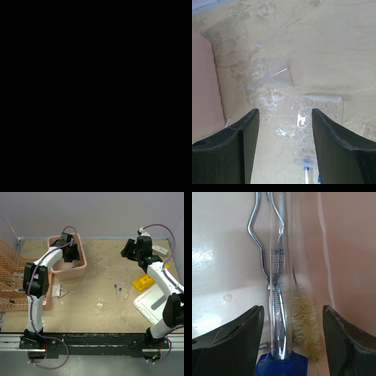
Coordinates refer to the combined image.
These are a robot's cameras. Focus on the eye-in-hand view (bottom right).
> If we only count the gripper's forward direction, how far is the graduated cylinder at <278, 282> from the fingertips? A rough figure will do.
Around 3 cm.
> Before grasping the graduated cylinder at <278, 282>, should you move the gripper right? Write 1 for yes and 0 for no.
0
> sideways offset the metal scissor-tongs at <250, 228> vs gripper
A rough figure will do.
Left by 4 cm.
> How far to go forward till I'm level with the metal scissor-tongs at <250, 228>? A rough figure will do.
Around 6 cm.
